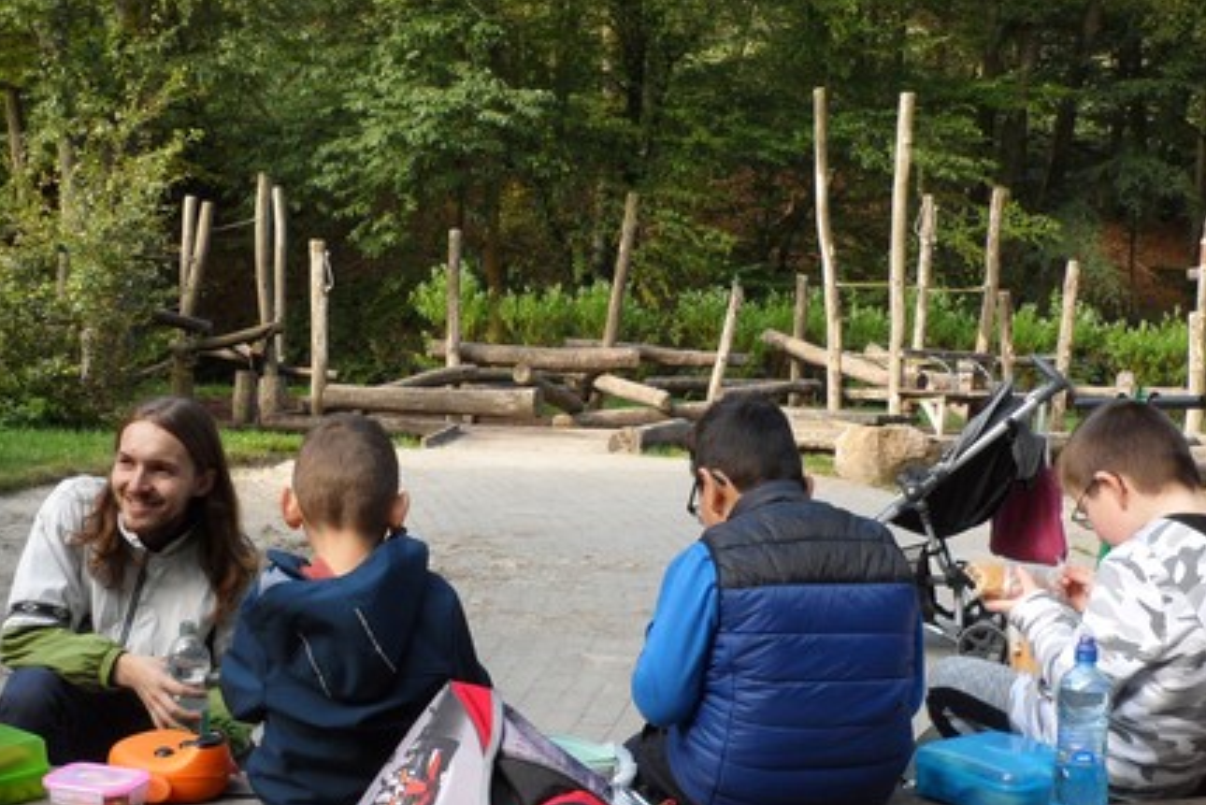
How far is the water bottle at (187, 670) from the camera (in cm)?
365.6
